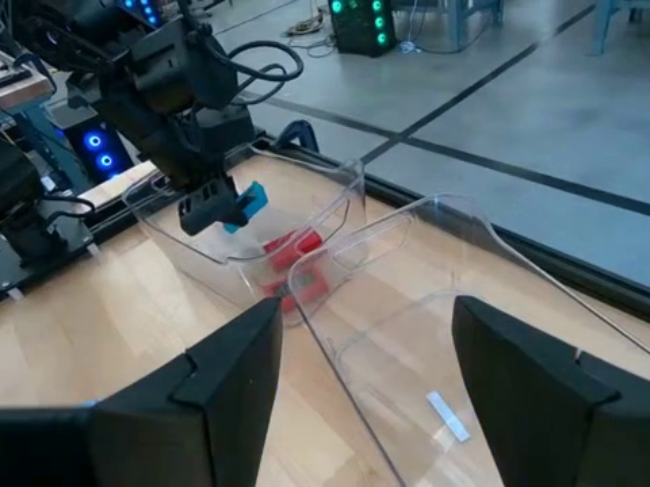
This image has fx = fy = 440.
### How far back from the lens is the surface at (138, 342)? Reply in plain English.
About 47.3 cm from the camera.

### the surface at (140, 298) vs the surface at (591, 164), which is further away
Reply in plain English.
The surface at (591, 164) is the farther one.

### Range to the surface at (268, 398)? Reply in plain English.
9.1 cm.

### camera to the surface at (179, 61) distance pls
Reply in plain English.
35.2 cm from the camera.

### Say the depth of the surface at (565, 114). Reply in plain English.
Close to 228.6 cm.

